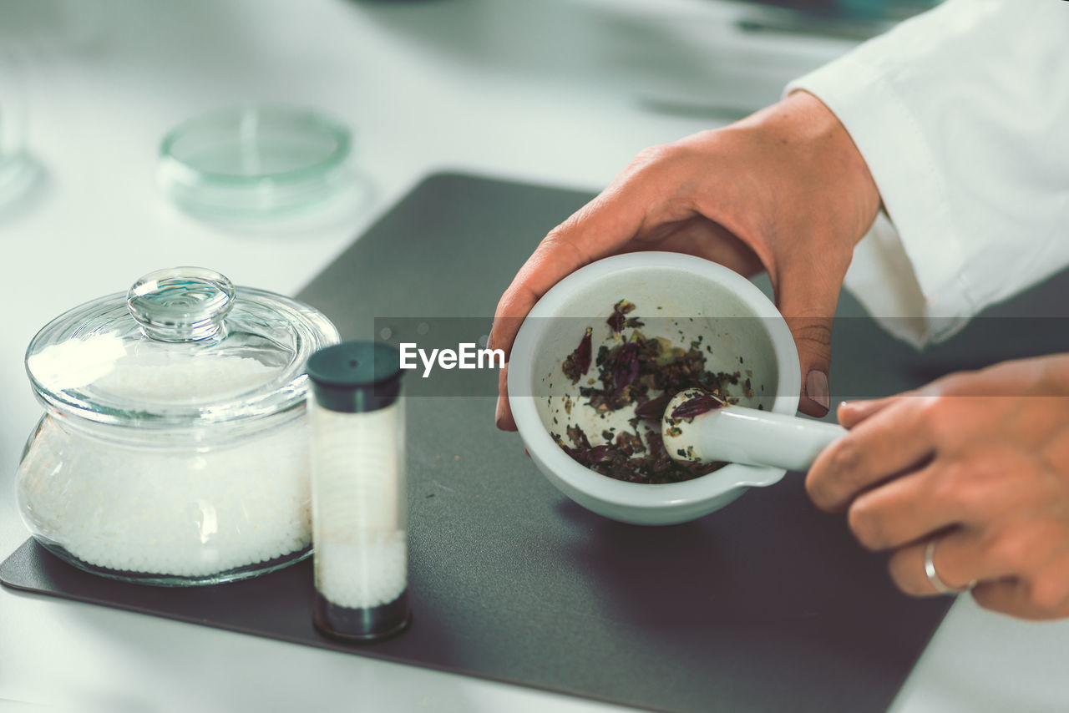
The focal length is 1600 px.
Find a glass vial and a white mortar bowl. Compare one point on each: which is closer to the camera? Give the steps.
Glass vial: at (359, 492), depth ≈ 51.9 cm
White mortar bowl: at (667, 316), depth ≈ 63.9 cm
Comparison: 51.9 < 63.9
Closer to the camera: glass vial
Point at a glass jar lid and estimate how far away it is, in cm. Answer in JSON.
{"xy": [178, 353], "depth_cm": 56.1}
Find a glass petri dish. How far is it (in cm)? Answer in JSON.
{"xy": [254, 163], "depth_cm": 88.4}
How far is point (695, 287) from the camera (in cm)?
62.7
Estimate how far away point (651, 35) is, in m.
1.097
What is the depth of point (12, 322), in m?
0.736
